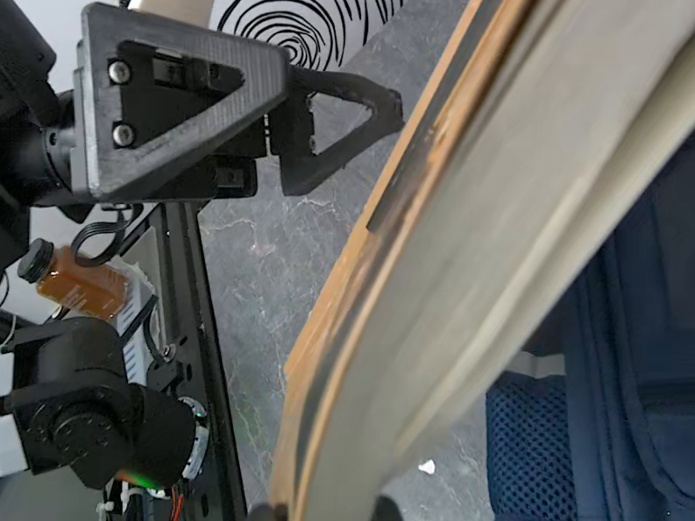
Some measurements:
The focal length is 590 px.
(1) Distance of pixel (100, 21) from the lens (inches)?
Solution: 7.7 in
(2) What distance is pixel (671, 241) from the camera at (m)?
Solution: 0.262 m
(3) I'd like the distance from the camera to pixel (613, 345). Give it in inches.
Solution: 10.4 in
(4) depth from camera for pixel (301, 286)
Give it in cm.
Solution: 48.0 cm
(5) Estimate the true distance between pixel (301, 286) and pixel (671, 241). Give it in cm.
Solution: 28.3 cm
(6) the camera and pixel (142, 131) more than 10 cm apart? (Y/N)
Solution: Y
